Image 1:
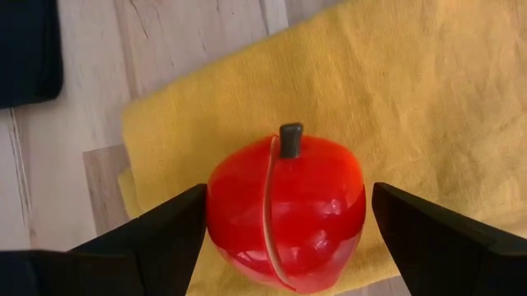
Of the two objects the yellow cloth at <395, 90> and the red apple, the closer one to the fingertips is the red apple.
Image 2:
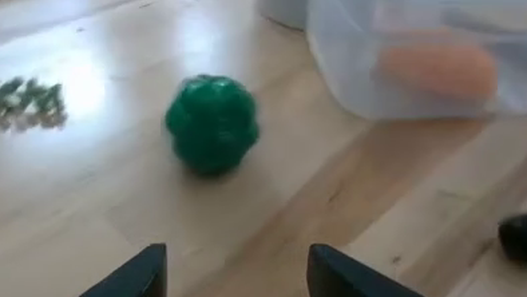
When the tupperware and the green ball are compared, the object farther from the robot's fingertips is the tupperware.
